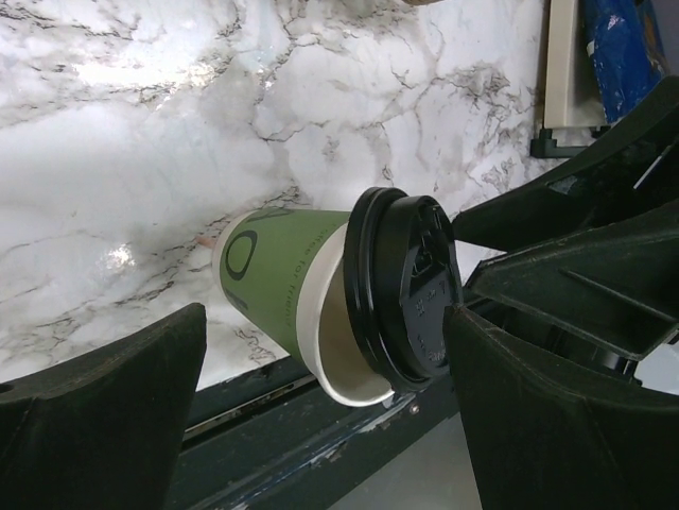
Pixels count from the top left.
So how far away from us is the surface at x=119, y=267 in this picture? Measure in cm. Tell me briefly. Roughly 20.5 centimeters from the viewpoint.
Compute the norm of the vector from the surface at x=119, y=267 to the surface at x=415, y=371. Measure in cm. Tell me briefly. ~15.1 centimeters
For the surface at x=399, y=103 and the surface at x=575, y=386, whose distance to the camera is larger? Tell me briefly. the surface at x=399, y=103
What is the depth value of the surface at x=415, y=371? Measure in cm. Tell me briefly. 16.3 centimeters, roughly.
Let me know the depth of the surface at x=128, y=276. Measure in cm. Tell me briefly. Looks like 21.0 centimeters.
